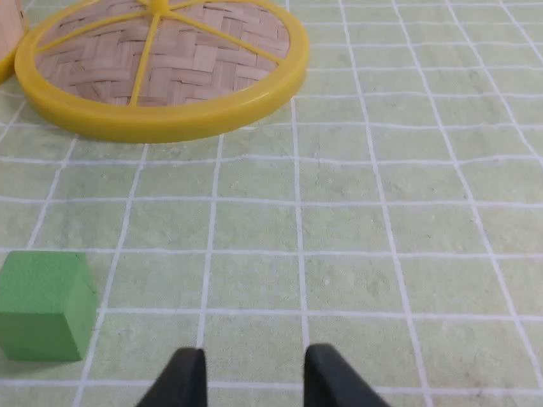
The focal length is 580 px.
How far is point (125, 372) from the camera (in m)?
0.253
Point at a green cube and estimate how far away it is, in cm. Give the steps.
Location: (41, 301)
Edge pixels: (39, 361), (41, 252)
Size in the image = √((41 - 39)² + (361 - 252)²) = 109 px
True size ≈ 4.8 cm
Depth = focal length · true size / size in the image = 580 · 4.8 / 109 = 25.5 cm
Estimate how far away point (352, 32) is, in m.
0.491
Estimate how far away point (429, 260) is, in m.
0.297
